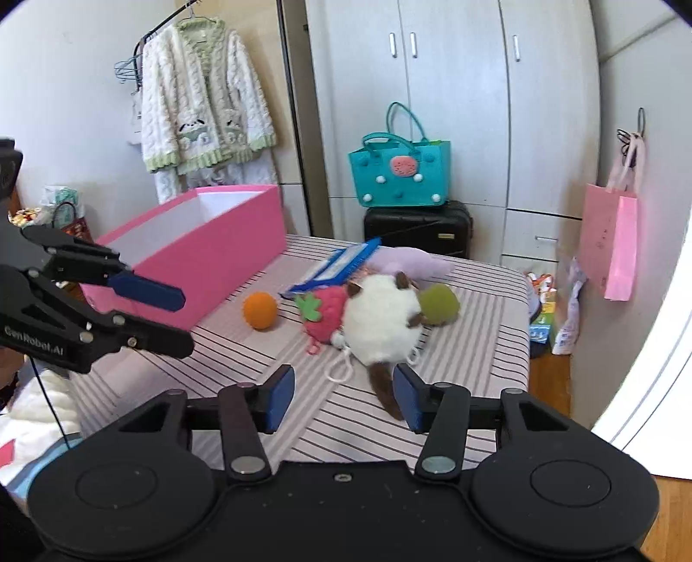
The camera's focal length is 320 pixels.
| depth to the point at (239, 142) | 116 cm. |
| depth to the point at (564, 122) | 77 cm. |
| depth to the point at (543, 325) | 107 cm. |
| depth to the point at (430, 103) | 93 cm. |
